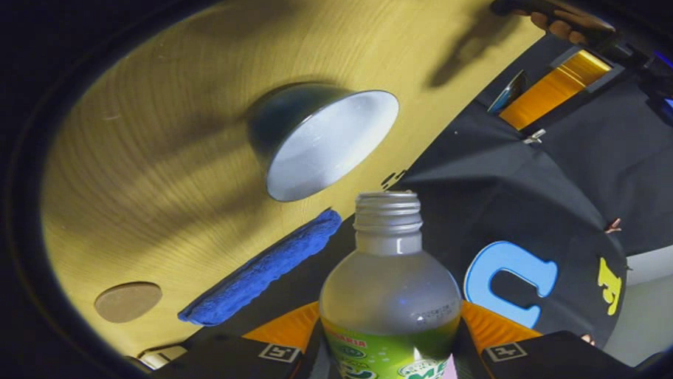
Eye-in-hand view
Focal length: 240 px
Query: Which has the larger distance to the camera, the point at <247, 167> or the point at <367, 200>? Answer in a sentence.
Result: Seen from the camera, of the point at <247, 167> and the point at <367, 200> the further one is the point at <247, 167>.
Query: Which has the larger distance to the camera, the point at <494, 240> or the point at <380, 219>? Answer in a sentence.
Result: Seen from the camera, of the point at <494, 240> and the point at <380, 219> the further one is the point at <494, 240>.
Query: Which has the larger distance to the camera, the point at <474, 128> or the point at <297, 224>? Answer in a sentence.
Result: Seen from the camera, of the point at <474, 128> and the point at <297, 224> the further one is the point at <474, 128>.
Query: How distant is the point at <380, 219> from the point at <297, 224> in m? Answer in a sentence.
Result: The 3D distance between the point at <297, 224> and the point at <380, 219> comes to 0.322m.
Query: From where this photo was taken, how far away is the point at <221, 247> in m? Answer in a sentence.
Result: The distance from the camera to the point at <221, 247> is 0.259m.
Query: What distance separates the point at <247, 167> from the point at <494, 240> in m? Answer in a sentence.
Result: The Euclidean distance from the point at <247, 167> to the point at <494, 240> measures 0.562m.
Query: How far apart are the point at <367, 200> and the point at <474, 128> in real space, point to point in m? Answer in a sentence.
Result: The point at <367, 200> and the point at <474, 128> sit about 0.629m from each other.
